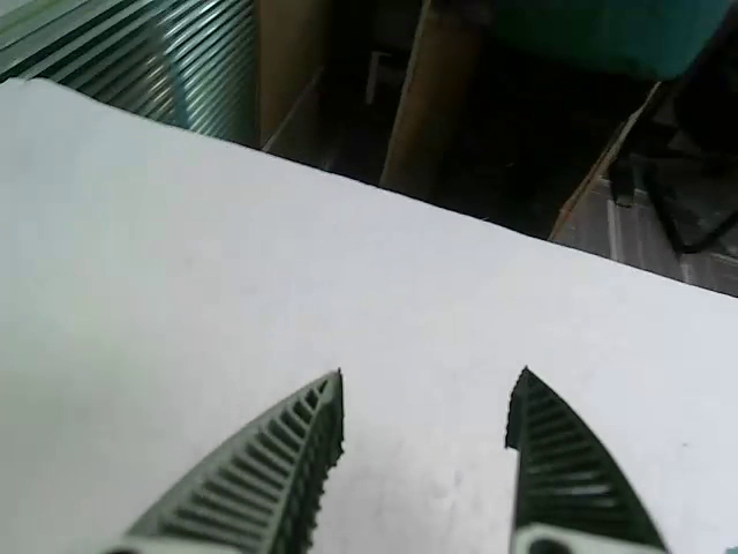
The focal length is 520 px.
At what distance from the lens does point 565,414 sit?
0.110 m

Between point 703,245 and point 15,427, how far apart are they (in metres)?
1.898

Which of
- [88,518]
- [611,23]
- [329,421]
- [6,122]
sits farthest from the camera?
[611,23]

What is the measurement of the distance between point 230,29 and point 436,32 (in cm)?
42.7

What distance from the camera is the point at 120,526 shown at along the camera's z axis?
0.307 metres

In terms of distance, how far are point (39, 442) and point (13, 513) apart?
43 mm

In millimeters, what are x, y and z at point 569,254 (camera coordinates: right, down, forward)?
(201, -25, 527)

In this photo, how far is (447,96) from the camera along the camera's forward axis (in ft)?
3.985

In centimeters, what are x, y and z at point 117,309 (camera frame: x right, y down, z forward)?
(-19.5, 2.4, 40.2)

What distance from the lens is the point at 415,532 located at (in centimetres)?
33.1

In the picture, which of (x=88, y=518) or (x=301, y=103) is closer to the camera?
(x=88, y=518)

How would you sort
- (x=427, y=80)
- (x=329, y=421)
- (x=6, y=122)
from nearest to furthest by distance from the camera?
(x=329, y=421) → (x=6, y=122) → (x=427, y=80)

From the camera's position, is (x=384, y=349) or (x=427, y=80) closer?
(x=384, y=349)

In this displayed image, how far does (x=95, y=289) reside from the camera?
411 mm

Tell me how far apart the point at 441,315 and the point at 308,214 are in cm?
16.3

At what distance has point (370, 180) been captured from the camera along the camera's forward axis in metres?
1.698

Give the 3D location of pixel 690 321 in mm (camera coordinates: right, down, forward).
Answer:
(303, 40, 494)

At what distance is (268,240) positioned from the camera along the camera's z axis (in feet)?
1.556

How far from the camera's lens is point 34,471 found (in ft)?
1.045

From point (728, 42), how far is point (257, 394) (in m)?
2.026

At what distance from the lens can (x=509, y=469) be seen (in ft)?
1.212

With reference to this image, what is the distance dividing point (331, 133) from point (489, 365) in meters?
1.529

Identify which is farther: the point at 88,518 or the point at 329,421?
the point at 88,518
